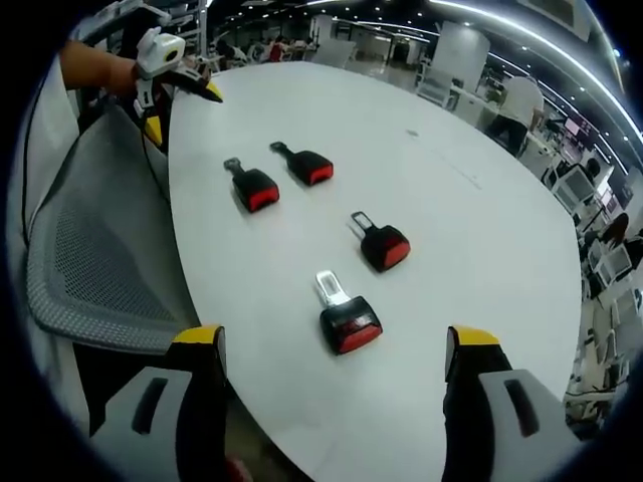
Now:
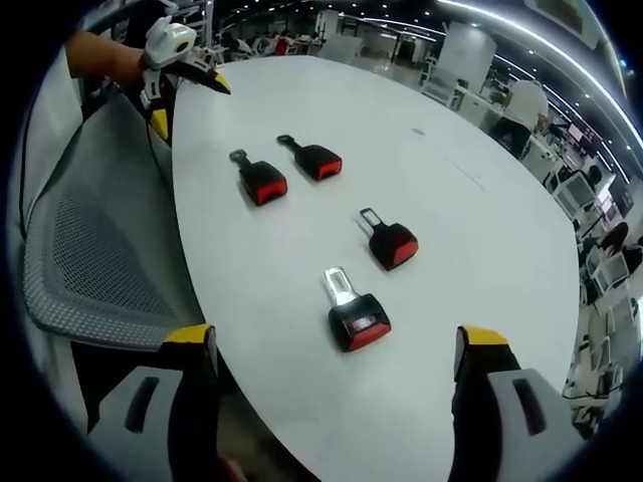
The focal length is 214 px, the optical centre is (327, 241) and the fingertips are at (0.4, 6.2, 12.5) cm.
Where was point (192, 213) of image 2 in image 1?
[188, 221]
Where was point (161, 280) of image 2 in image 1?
[159, 286]
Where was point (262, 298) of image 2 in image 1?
[256, 303]
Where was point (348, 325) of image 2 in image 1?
[340, 328]
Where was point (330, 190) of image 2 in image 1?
[322, 194]
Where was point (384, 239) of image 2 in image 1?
[374, 242]
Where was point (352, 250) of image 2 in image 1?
[344, 253]
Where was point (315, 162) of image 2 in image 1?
[307, 167]
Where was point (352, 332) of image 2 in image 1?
[343, 335]
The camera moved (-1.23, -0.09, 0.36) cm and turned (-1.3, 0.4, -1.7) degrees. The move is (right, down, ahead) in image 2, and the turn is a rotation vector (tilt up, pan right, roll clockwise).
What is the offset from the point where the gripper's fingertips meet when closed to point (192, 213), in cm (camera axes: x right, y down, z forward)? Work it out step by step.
Same point in image 1: (188, 221)
Lens distortion: too large to triangulate
Depth ~ 26.7 cm
Right of the camera ~ -19.9 cm
Down from the camera ~ -4.1 cm
Offset = (right, down, depth) - fingertips = (-19.9, -4.1, 26.7) - (0.4, 6.2, 12.5) = (-20.3, -10.3, 14.2) cm
Between the fingers? no
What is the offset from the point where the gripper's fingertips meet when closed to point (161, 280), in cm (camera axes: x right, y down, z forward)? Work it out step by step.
Same point in image 1: (159, 286)
Lens distortion: too large to triangulate
Depth ~ 19.5 cm
Right of the camera ~ -19.9 cm
Down from the camera ~ 4.7 cm
Offset = (right, down, depth) - fingertips = (-19.9, 4.7, 19.5) - (0.4, 6.2, 12.5) = (-20.3, -1.5, 7.0) cm
Between the fingers? no
